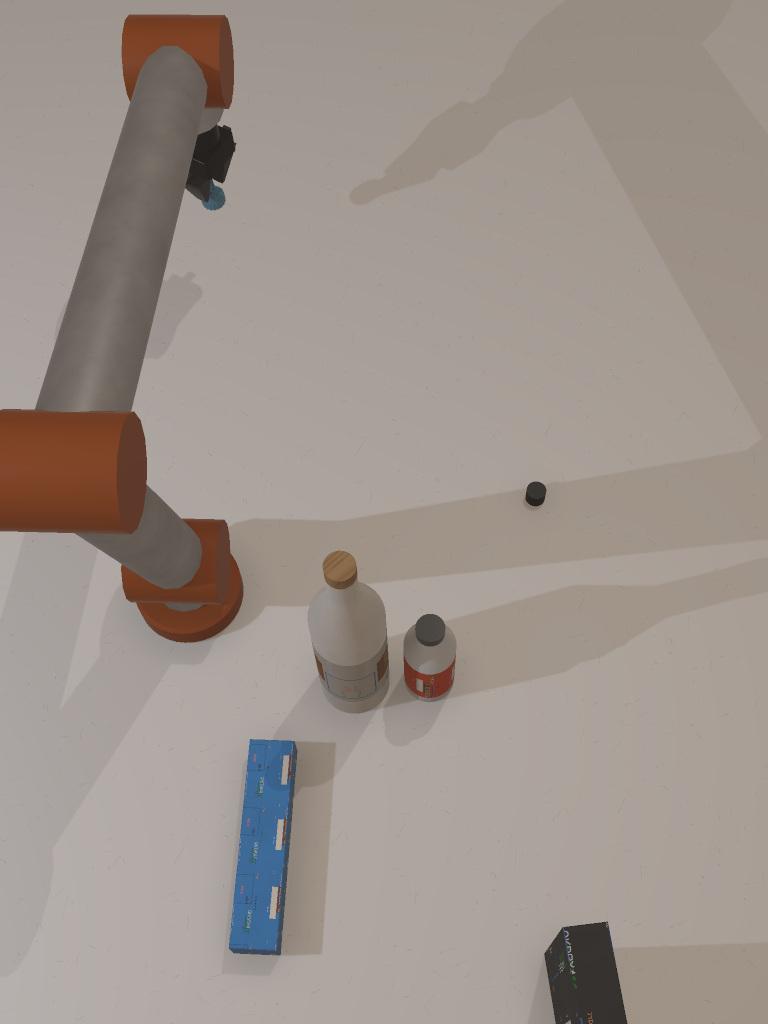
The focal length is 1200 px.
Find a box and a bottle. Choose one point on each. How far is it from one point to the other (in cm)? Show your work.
Box: pixel (264, 848), depth ≈ 120.8 cm
Bottle: pixel (349, 638), depth ≈ 113.3 cm
Gap across the image ≈ 23.6 cm
Depth gap = 120.8 − 113.3 = 7.5 cm
Distance = √(gap across the image² + depth gap²) = √(23.6² + 7.5²) = 24.8 cm
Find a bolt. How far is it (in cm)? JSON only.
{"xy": [215, 198], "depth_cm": 144.0}
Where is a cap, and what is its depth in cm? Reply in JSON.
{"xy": [535, 493], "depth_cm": 140.7}
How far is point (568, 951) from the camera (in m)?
1.028
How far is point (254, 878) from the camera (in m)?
1.195
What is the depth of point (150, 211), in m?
1.053
